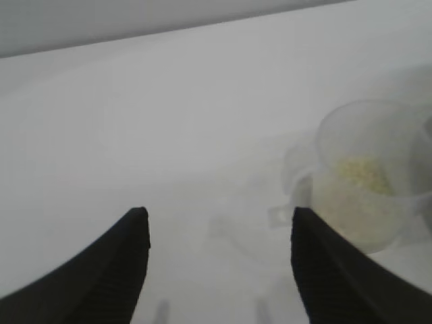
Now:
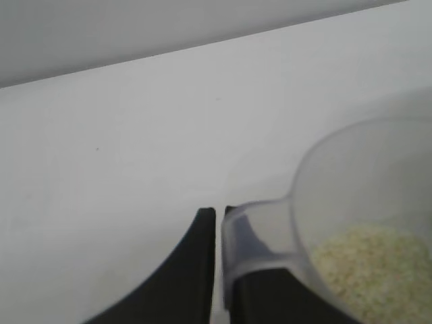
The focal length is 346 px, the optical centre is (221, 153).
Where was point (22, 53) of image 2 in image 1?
[144, 24]
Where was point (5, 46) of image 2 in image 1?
[134, 18]
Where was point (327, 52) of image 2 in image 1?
[367, 42]
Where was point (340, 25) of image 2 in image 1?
[383, 19]
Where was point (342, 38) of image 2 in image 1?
[381, 31]
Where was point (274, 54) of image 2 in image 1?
[326, 39]
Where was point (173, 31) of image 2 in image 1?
[250, 11]
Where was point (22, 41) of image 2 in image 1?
[145, 15]
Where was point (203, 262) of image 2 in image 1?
on the gripper
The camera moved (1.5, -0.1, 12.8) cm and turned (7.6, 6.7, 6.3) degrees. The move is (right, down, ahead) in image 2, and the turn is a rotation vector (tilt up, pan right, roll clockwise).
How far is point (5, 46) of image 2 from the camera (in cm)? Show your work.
Match in image 1: (134, 18)
Lens distortion: small
Corrected for the turn = (134, 18) rotated by (-7.6, -6.7, -6.3) degrees = (82, 77)
Parallax in x = 82 - 5 = 77 px
Pixels from centre = 82 - 221 = -139 px
Depth = (focal length * move right - pixels from centre * move ahead) / parallax = (346 * 1.5 - (-139) * 12.8) / 77 = (519 - (-1779.2)) / 77 = 2298.2 / 77 = 29.8 cm
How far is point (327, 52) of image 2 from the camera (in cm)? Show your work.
Match in image 1: (367, 42)
Lens distortion: small
Corrected for the turn = (367, 42) rotated by (-7.6, -6.7, -6.3) degrees = (308, 82)
Parallax in y = 82 - 52 = 30 px
Pixels from centre = 82 - 153 = -71 px
Depth = (focal length * move down - pixels from centre * move ahead) / parallax = (346 * (-0.1) - (-71) * 12.8) / 30 = (-34.6 - (-908.8)) / 30 = 874.2 / 30 = 29.1 cm
